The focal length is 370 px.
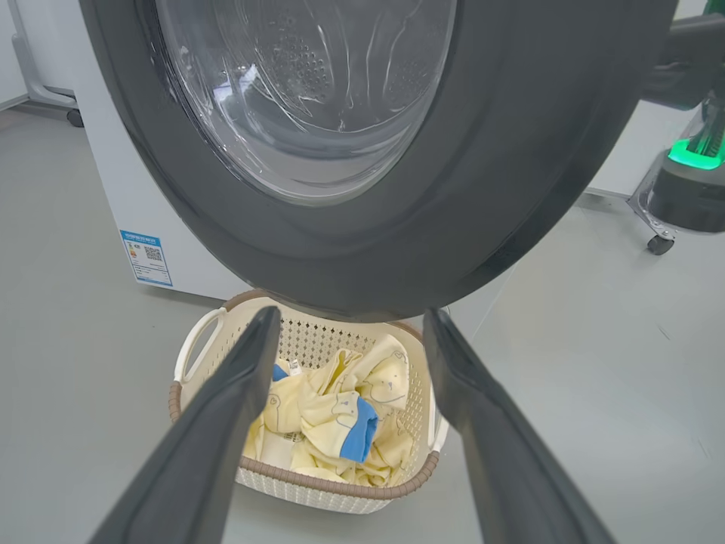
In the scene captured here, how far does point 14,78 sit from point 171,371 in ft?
3.515

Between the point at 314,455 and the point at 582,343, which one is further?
the point at 582,343

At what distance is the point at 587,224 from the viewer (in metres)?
1.094

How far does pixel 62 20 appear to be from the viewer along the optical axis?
36.0 cm

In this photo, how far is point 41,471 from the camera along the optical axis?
421 millimetres

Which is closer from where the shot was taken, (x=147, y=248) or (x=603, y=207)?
(x=147, y=248)

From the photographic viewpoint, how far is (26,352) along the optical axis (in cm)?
52.5

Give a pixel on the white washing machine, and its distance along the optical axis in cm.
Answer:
(117, 188), 49.2 cm

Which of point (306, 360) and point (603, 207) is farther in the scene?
point (603, 207)

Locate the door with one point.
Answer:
(548, 152)

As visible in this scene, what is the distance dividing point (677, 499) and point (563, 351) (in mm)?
259

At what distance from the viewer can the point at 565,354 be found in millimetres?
701

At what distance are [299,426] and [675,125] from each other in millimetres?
1206

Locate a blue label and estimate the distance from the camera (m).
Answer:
[146,258], 0.575 m

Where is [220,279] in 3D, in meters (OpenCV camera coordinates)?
(-0.229, 0.013, 0.590)

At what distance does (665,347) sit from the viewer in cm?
75.8

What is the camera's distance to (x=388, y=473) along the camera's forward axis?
0.441m

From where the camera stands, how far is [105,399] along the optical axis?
19.59 inches

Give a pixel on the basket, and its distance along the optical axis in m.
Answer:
[319, 486], 0.338 m

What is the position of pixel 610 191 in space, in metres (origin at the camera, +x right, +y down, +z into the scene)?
(0.741, -0.240, 1.115)

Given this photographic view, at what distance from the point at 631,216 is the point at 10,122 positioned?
1951 millimetres
